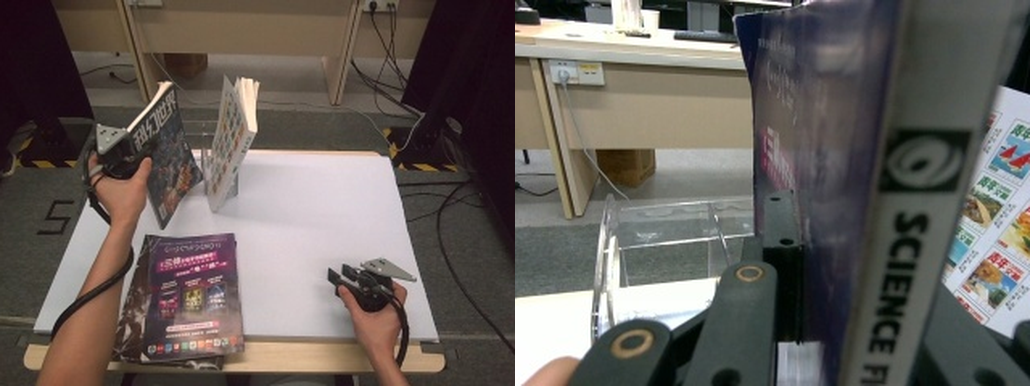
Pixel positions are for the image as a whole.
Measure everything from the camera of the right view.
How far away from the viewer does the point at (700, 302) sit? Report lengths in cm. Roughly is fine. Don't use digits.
Thirty-seven centimetres.
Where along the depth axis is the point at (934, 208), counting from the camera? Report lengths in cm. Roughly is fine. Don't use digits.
Four centimetres.
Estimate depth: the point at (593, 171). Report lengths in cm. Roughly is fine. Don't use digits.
One hundred seventy centimetres.
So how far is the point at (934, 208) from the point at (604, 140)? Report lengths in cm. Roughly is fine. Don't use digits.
One hundred fifty-six centimetres.
